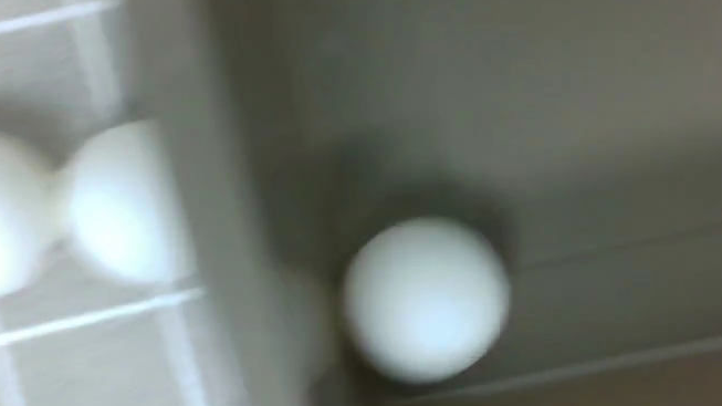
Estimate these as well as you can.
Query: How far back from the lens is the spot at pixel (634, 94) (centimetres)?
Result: It's 27.1cm away.
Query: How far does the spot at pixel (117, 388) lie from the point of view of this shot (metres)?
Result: Roughly 0.261m from the viewpoint.
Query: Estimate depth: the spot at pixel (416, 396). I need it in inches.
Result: 10.7in, roughly.
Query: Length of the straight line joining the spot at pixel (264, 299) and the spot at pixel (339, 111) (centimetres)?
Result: About 9.5cm apart.
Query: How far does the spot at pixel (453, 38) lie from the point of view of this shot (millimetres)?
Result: I'd say 262mm.
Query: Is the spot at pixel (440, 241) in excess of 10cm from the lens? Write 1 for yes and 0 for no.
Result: 1
